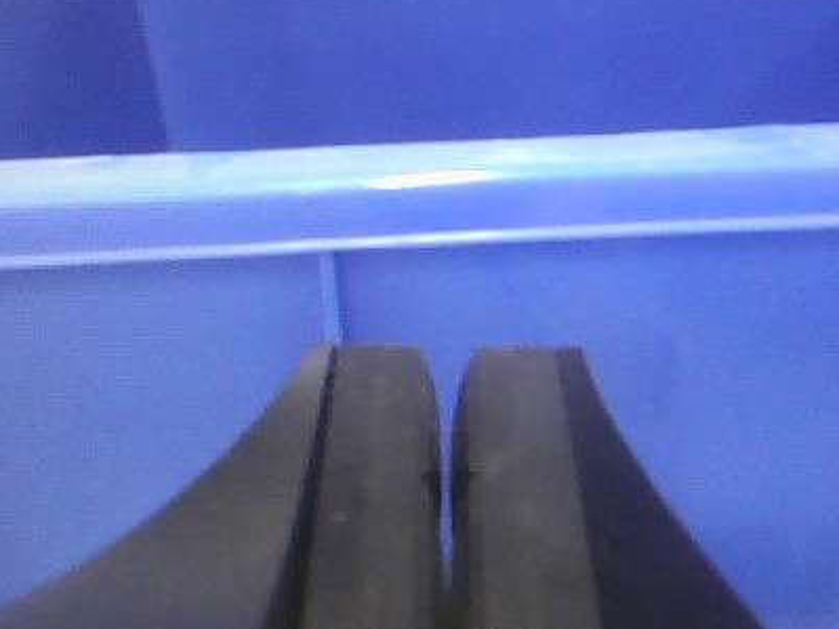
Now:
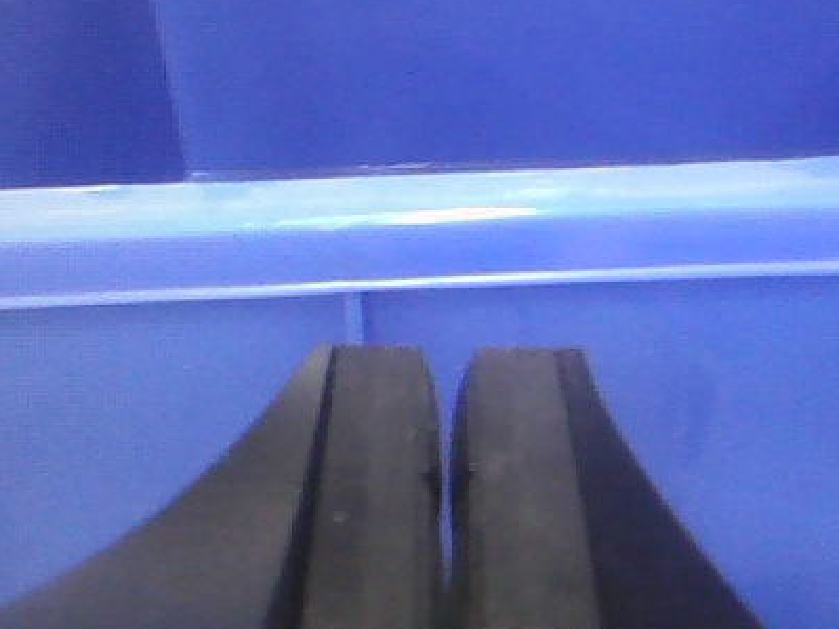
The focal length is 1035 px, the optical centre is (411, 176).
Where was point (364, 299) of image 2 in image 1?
[347, 265]
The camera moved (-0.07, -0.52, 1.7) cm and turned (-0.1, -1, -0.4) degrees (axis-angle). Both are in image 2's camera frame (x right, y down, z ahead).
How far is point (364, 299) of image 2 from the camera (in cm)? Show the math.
Same point in image 1: (347, 265)
Lens distortion: small
Corrected for the turn = (347, 265) rotated by (0.1, 1, 0.4) degrees = (365, 263)
Parallax in y = 263 - 299 = -36 px
Pixels from centre = 263 - 176 = 87 px
Depth = (focal length * move down - pixels from centre * move ahead) / parallax = (1035 * (-0.52) - 87 * 1.7) / (-36) = (-538.2 - 147.9) / (-36) = -686.1 / (-36) = 19.1 cm
